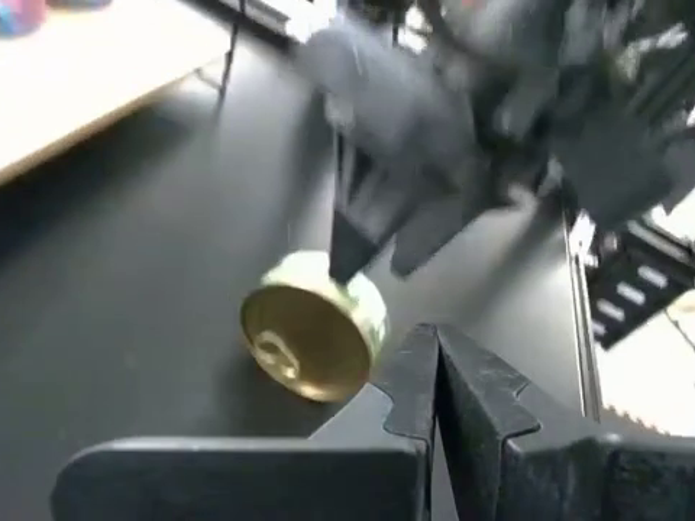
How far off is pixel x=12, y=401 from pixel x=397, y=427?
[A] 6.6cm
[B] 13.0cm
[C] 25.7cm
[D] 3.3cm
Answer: C
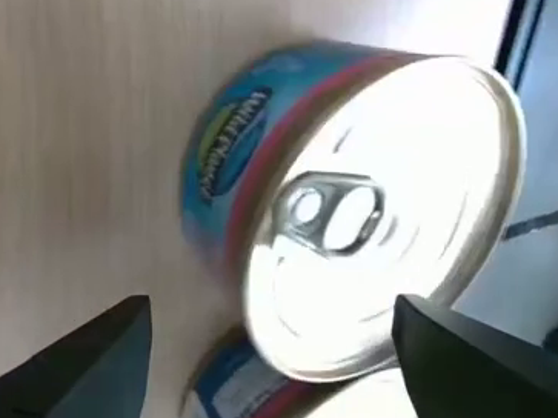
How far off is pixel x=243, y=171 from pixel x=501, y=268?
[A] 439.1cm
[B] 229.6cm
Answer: B
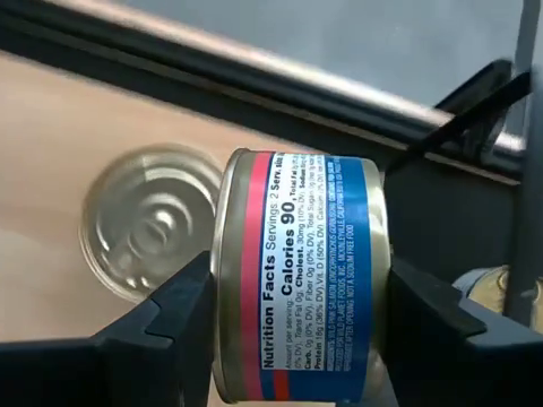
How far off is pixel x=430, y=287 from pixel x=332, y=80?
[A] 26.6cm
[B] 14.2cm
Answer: A
